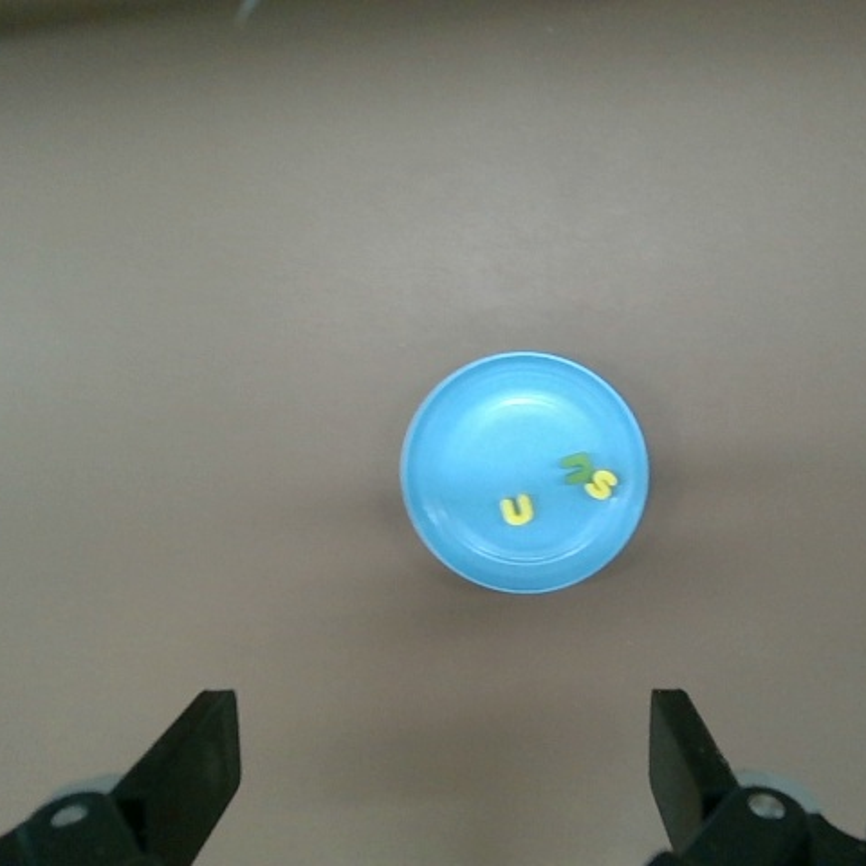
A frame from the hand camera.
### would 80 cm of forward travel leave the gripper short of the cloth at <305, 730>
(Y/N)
Not in the image.

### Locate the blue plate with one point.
<482, 432>

